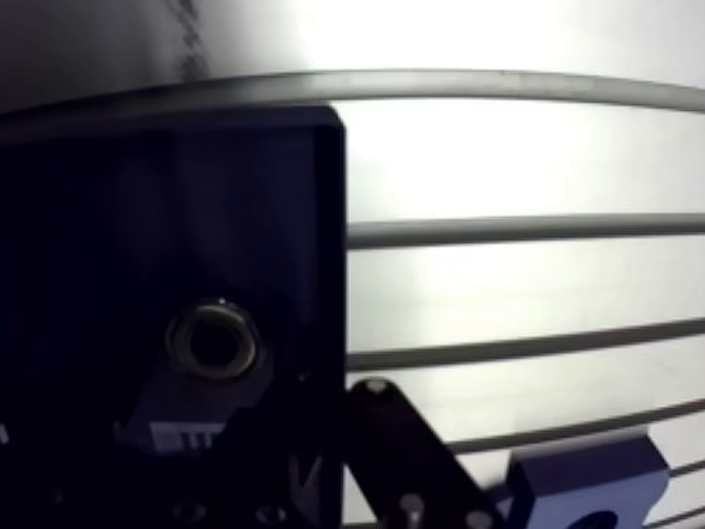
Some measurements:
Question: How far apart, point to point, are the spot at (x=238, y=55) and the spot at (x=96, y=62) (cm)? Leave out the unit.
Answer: 4.6

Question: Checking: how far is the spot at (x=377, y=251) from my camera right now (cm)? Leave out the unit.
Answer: 18.1

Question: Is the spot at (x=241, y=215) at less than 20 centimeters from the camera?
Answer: Yes

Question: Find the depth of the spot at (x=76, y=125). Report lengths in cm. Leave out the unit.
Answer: 15.6

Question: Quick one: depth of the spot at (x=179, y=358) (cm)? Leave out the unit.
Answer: 16.8

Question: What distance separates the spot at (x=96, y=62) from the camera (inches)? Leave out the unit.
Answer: 5.8

